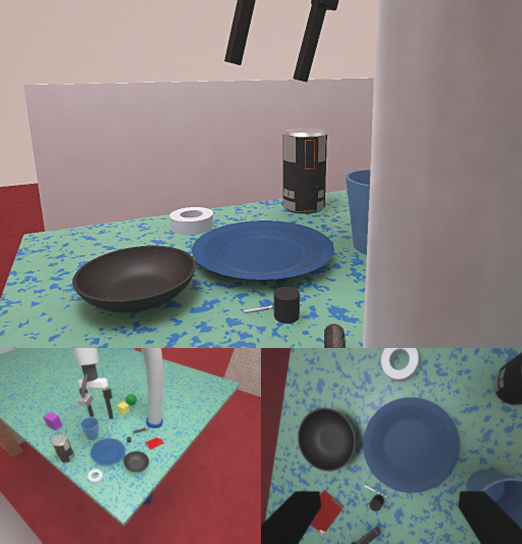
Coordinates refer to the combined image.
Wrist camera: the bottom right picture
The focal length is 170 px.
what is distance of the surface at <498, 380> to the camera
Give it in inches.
about 9 in
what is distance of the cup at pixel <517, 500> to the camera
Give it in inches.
about 10 in
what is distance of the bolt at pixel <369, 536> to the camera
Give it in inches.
about 12 in
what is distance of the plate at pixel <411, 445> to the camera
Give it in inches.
about 12 in
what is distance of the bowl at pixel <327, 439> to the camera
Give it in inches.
about 13 in
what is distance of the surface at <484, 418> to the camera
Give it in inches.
about 11 in
